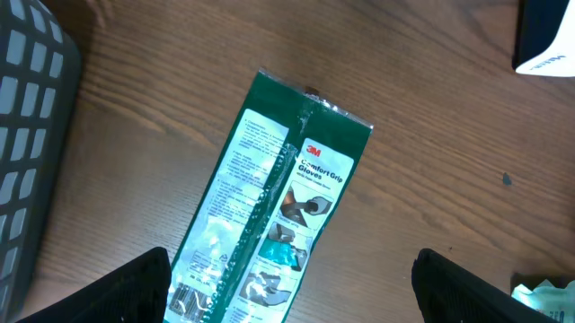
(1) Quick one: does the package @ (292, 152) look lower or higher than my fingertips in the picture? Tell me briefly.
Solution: The package @ (292, 152) is higher in the picture.
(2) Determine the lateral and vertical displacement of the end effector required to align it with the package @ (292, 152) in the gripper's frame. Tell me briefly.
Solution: Shift 0.3 centimeters to the right and 5.3 centimeters down.
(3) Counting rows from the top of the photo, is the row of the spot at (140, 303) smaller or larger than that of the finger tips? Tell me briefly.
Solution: The row number is larger for the spot at (140, 303).
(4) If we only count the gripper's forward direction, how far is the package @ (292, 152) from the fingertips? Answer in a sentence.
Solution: In the gripper's forward direction, the gap from the tips to the package @ (292, 152) measures 20.9 centimeters.
